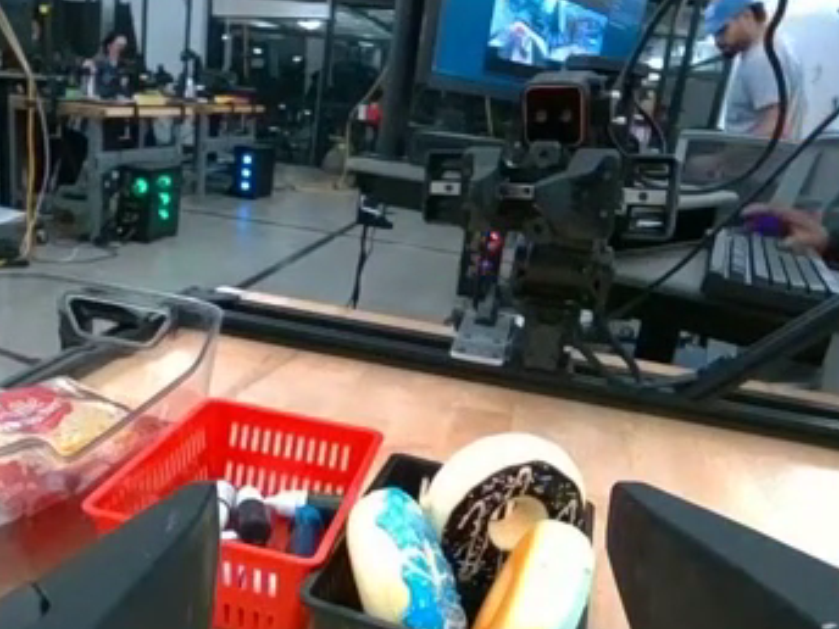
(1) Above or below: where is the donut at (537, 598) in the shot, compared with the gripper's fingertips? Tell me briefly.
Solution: The donut at (537, 598) appears below the gripper's fingertips in the shot.
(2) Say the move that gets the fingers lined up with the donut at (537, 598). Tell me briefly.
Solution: Go 6.6 centimetres to the right and 13.4 centimetres down.
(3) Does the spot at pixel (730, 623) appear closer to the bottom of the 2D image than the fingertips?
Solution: Yes.
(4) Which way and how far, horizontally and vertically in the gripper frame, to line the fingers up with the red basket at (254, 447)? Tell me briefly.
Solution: You'd move 6.4 centimetres to the left and 15.4 centimetres down.
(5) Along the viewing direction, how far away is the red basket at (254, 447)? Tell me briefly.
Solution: It's about 48.4 centimetres away.
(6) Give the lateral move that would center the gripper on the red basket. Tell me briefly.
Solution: 6.4 centimetres to the left, roughly.
